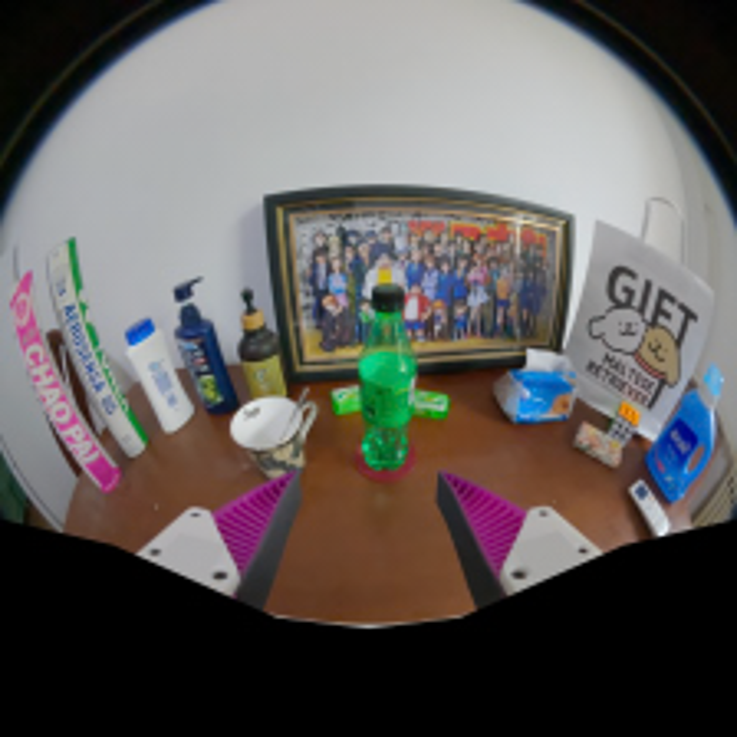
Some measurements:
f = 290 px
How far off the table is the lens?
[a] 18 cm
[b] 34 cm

[b]

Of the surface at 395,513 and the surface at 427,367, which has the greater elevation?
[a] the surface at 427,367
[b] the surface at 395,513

[a]

